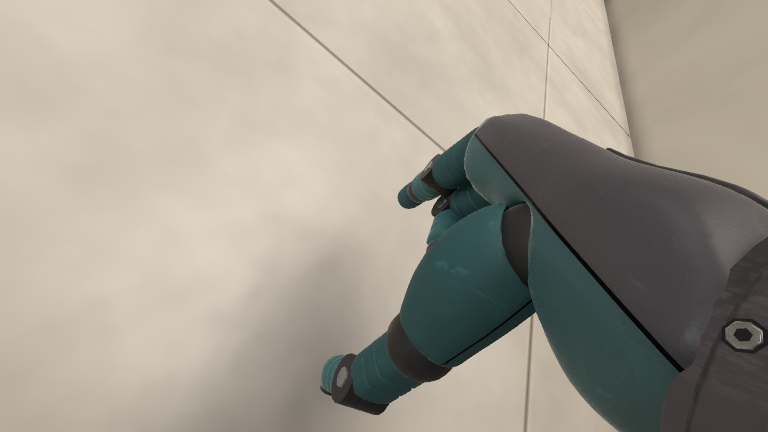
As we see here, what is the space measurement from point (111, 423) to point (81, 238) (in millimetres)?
85

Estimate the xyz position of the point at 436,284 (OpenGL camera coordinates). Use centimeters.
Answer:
(1.3, -1.7, -8.8)

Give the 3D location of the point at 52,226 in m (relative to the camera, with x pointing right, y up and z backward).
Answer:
(-0.155, -0.005, -0.161)

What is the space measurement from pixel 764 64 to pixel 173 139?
3.147ft

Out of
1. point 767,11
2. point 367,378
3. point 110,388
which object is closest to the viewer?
point 367,378

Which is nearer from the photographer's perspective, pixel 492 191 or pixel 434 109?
pixel 492 191

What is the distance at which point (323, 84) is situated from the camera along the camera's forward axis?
0.30 m

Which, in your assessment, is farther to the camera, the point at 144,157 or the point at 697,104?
the point at 697,104

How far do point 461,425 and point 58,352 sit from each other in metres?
0.24

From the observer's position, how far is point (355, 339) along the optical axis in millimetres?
225

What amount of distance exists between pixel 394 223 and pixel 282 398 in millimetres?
148

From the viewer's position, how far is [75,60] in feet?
0.64

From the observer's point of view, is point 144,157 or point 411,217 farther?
point 411,217

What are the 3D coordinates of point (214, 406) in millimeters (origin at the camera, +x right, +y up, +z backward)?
(-84, -94, -170)

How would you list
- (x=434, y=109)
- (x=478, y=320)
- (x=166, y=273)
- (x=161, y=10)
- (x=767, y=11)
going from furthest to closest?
(x=767, y=11)
(x=434, y=109)
(x=161, y=10)
(x=166, y=273)
(x=478, y=320)

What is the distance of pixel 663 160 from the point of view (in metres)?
0.69

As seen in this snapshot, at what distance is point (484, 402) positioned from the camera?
0.27 metres

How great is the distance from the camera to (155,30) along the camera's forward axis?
0.23 m

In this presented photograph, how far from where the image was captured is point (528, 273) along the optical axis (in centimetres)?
7.4

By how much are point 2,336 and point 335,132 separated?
0.718 feet

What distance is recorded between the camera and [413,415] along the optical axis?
228 mm

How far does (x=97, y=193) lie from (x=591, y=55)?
1053 mm

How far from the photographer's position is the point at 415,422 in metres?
0.23
